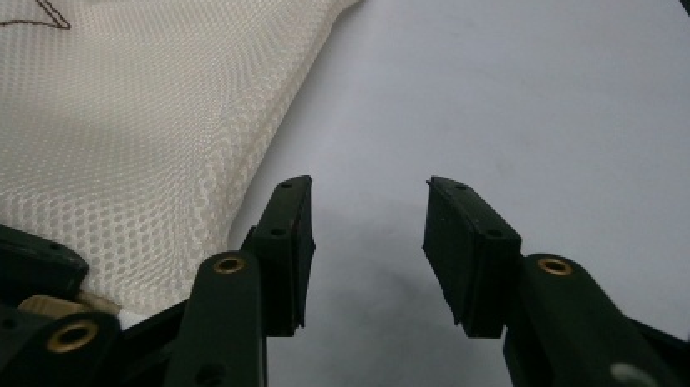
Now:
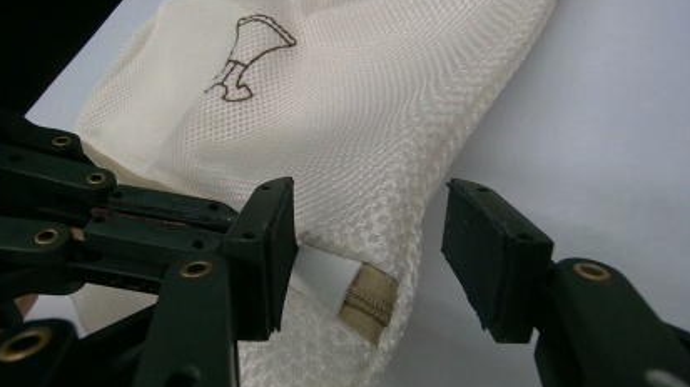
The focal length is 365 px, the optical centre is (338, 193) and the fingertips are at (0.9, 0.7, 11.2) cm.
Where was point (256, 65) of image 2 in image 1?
[2, 31]
